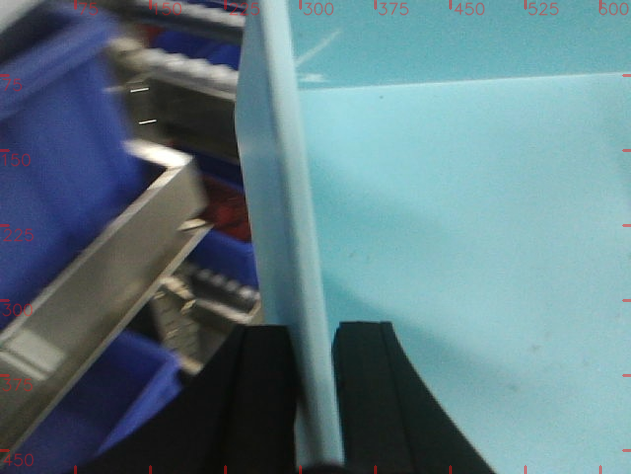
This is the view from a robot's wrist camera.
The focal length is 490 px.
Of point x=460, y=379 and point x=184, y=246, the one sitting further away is point x=184, y=246.
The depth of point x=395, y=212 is 208 mm.
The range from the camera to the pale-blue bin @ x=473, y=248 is 206 mm.
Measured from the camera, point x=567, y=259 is 210 mm away.
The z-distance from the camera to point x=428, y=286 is 200 mm.
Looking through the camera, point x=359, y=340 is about 97 mm away.
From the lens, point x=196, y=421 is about 74 mm away.
